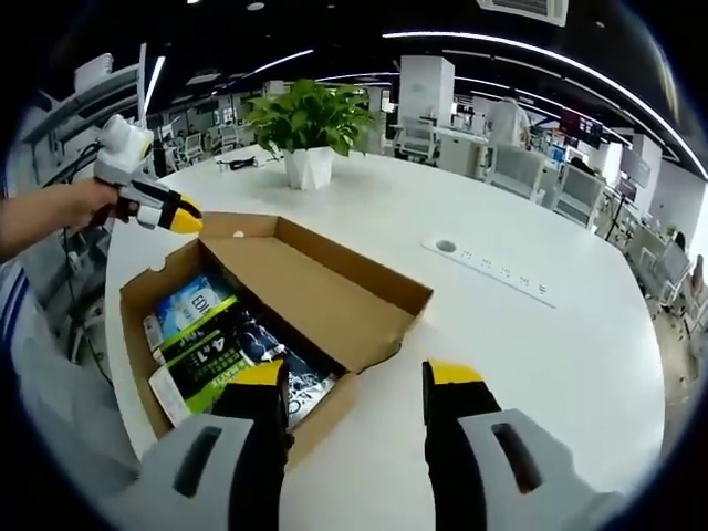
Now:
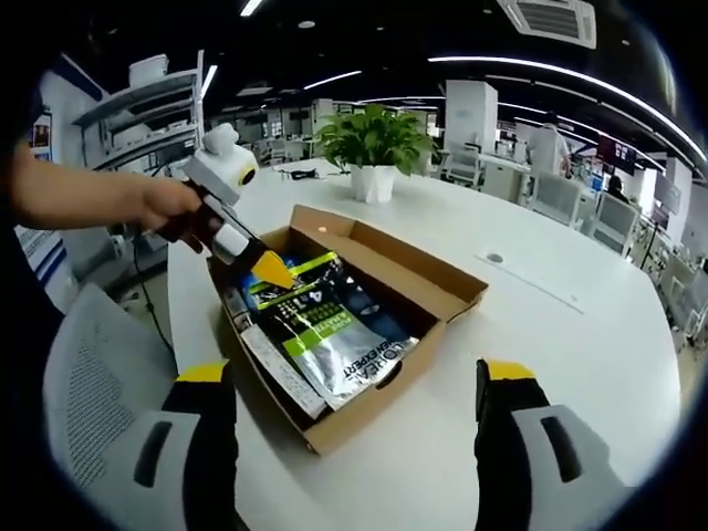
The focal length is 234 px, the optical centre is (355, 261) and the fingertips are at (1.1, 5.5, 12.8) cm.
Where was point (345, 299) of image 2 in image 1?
[246, 344]
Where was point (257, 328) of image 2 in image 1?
[165, 370]
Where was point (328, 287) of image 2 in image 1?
[230, 331]
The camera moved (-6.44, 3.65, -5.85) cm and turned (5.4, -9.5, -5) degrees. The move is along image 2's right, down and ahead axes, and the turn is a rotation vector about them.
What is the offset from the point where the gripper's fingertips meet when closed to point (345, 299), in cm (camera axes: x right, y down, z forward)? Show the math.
Match in image 1: (246, 344)
Lens distortion: too large to triangulate
Depth ≈ 25.2 cm
Right of the camera = (x − centre x) × depth ÷ focal length = (345 − 355) × 25.2 ÷ 234 = -1.1 cm
Down from the camera = (y − centre y) × depth ÷ focal length = (299 − 261) × 25.2 ÷ 234 = 4.1 cm
From the fingertips = (right, down, depth) − fingertips = (-1.1, 4.1, 25.2) − (1.1, 5.5, 12.8) = (-2.2, -1.4, 12.4) cm
Is that point where the fingertips would close? no
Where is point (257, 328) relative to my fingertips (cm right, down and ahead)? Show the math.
Match in image 1: (165, 370)
Lens distortion: too large to triangulate
Depth ≈ 22.5 cm
Right of the camera ≈ -10.4 cm
Down from the camera ≈ 7.0 cm
From the fingertips = (right, down, depth) − fingertips = (-10.4, 7.0, 22.5) − (1.1, 5.5, 12.8) = (-11.5, 1.5, 9.7) cm
Is that point where the fingertips would close? no
